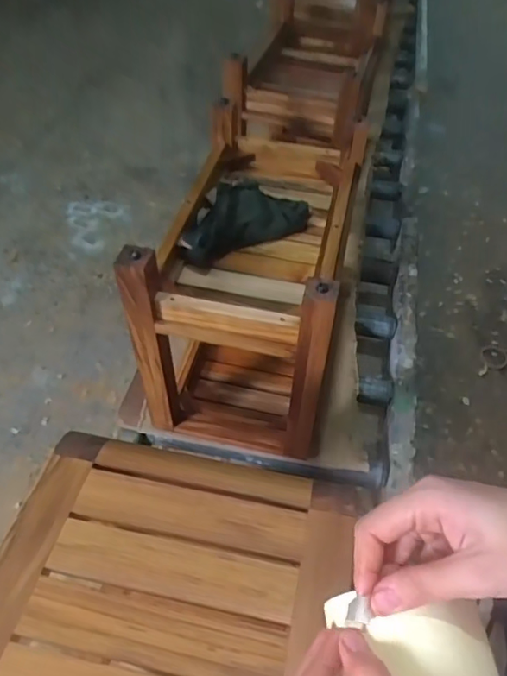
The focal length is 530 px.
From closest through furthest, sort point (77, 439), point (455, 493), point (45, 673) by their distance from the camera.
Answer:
1. point (455, 493)
2. point (45, 673)
3. point (77, 439)

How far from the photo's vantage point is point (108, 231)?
2.080 metres

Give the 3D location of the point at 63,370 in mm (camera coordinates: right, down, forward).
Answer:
(-578, 99, 1629)

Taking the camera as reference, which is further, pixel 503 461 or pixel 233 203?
pixel 503 461

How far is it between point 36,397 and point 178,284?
0.941 metres

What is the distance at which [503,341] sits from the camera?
5.813 ft

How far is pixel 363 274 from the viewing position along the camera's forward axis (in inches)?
58.34

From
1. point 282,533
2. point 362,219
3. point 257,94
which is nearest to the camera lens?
point 282,533

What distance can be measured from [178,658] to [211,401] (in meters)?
0.698

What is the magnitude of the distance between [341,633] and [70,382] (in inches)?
56.66

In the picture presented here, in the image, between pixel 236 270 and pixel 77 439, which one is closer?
pixel 77 439

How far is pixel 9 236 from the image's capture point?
2008 millimetres

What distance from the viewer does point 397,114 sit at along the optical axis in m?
2.333

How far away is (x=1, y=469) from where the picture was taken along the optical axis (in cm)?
145.7

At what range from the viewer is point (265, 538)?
0.482 metres

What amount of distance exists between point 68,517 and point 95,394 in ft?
3.687

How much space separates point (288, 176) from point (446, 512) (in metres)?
0.973

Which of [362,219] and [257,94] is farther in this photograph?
[362,219]

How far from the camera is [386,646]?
0.271m

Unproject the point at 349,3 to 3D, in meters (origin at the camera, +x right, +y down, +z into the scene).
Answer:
(0.310, -1.083, 1.700)

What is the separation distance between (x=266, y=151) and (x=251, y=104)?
0.628 feet

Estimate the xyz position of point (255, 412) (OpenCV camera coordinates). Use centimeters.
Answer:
(0.4, 15.3, 109.5)

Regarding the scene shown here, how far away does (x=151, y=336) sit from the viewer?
81.4 cm
